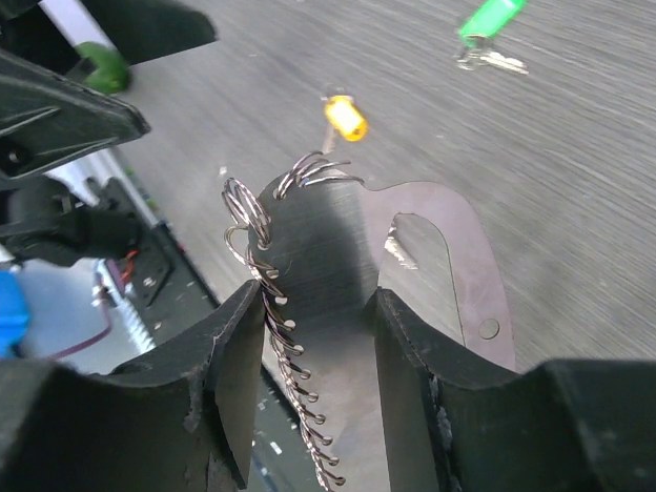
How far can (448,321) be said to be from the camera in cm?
28.8

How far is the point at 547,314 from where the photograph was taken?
0.828 ft

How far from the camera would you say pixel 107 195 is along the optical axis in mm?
555

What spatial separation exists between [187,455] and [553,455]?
55 millimetres

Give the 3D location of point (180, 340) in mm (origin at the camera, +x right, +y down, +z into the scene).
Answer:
(-33, 21, 91)

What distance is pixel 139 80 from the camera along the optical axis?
22.19 inches

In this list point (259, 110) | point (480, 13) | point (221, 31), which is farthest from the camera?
point (221, 31)

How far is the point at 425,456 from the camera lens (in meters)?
0.072

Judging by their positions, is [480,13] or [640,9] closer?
[640,9]

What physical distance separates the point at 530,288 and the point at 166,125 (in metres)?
0.454

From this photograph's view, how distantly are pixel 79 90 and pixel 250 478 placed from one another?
1.131ft

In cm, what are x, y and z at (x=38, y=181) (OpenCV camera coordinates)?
(-29.7, -6.6, 41.8)

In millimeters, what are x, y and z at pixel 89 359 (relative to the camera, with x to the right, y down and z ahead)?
(-328, 155, 563)

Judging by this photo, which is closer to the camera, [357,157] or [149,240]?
[357,157]

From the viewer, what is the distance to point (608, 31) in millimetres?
247

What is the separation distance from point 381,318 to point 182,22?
220 mm

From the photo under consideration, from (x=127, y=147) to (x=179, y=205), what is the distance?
15.8 cm

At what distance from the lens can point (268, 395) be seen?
375mm

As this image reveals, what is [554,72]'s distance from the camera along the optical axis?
26.2cm

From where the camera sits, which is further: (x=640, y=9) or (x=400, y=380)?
(x=640, y=9)

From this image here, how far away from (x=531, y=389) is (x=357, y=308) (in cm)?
10.4

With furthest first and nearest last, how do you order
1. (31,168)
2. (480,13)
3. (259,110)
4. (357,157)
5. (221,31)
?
(221,31) → (259,110) → (357,157) → (480,13) → (31,168)

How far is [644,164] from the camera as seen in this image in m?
0.231
